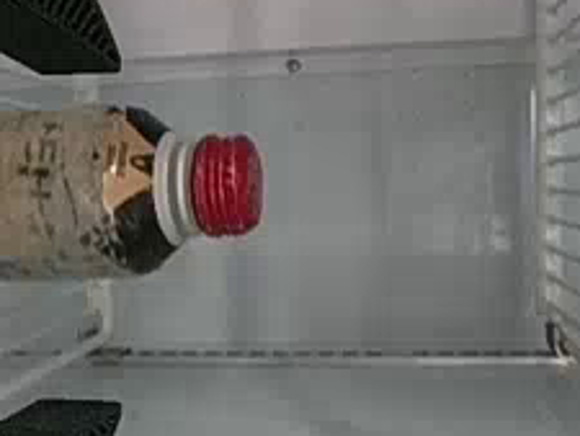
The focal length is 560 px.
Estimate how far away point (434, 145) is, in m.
0.35
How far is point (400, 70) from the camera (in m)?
0.35
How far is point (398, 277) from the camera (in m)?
0.36
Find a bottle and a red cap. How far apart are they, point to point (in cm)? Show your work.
Bottle: at (70, 192), depth ~ 18.4 cm
Red cap: at (225, 176), depth ~ 19.3 cm
Offset in the image plane ~ 5.0 cm
Depth offset = 19.3 - 18.4 = 0.9 cm
Straight-line distance = sqrt(offset in the image plane**2 + depth offset**2) = sqrt(5.0**2 + 0.9**2) = 5.1 cm
